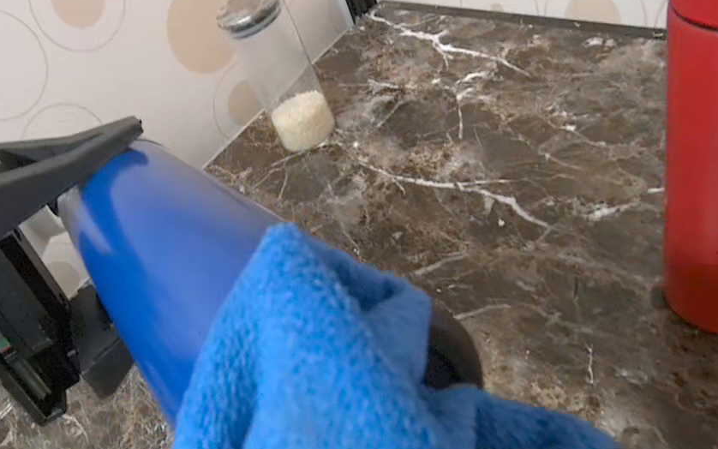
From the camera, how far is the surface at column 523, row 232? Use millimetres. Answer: approximately 463 mm
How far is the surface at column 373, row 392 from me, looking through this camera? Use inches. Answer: approximately 2.8 in
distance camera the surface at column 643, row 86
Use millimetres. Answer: approximately 524 mm
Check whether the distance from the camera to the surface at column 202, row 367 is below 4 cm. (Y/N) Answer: N
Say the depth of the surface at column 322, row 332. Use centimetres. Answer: approximately 7.6 cm
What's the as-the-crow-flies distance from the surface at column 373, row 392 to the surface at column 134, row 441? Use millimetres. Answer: approximately 448 mm
